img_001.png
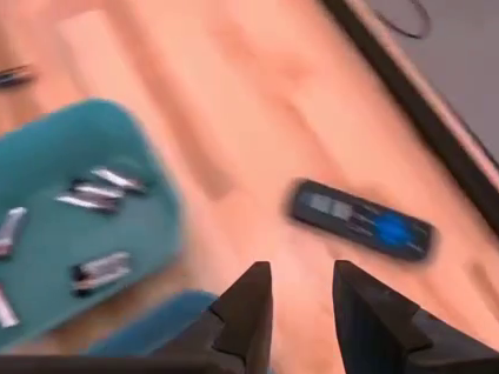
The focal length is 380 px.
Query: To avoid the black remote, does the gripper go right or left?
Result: left
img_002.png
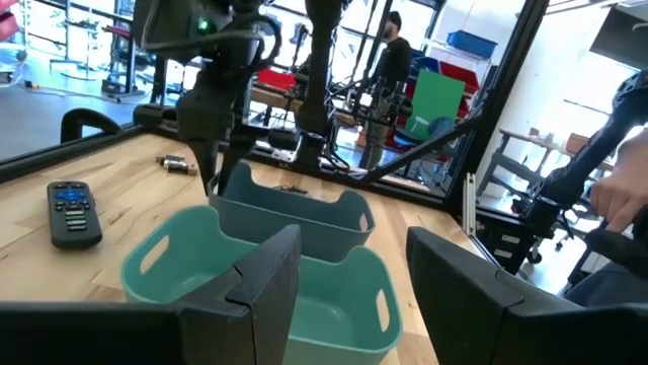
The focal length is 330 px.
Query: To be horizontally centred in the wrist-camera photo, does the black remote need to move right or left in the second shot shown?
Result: right
